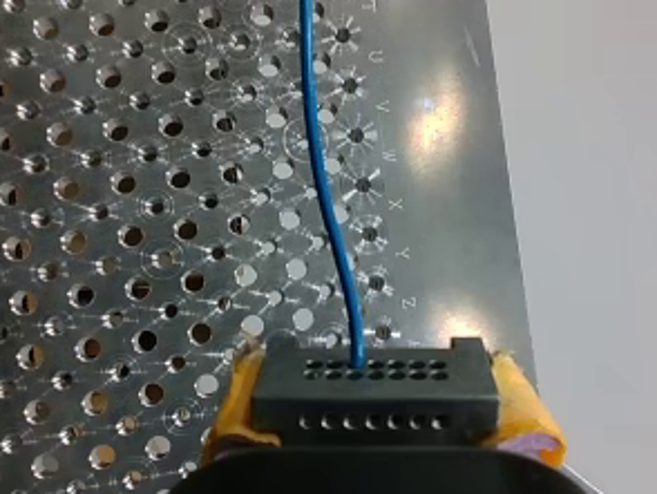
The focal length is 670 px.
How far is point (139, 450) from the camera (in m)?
0.250
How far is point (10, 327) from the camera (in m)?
0.245
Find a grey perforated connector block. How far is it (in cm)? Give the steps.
Pixel: (419, 399)
Edge pixels: (255, 391), (494, 391)
Apparent size = 494 - 255 = 239 px
Real size: about 3.9 cm
Distance = focal length * real size / apparent size = 670 * 3.9 / 239 = 10.9 cm
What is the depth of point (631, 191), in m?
0.295
